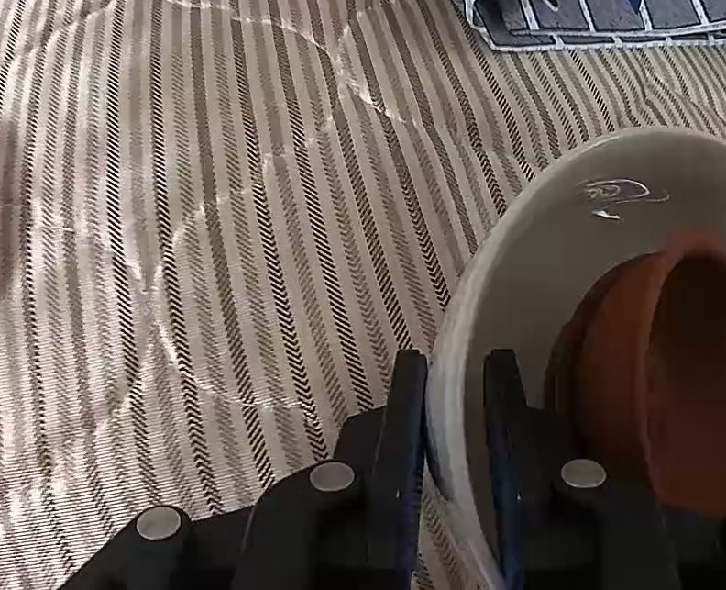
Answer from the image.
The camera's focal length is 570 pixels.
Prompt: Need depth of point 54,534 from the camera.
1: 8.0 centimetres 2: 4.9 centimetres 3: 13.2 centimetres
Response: 3

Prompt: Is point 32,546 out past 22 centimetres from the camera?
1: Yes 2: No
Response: 2

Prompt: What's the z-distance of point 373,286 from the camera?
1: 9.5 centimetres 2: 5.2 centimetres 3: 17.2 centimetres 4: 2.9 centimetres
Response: 3

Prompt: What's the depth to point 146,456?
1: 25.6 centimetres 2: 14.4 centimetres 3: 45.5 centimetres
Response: 2

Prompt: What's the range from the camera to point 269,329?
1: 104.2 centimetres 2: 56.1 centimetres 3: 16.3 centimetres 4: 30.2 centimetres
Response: 3

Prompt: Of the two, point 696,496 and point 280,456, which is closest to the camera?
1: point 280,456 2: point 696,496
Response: 2

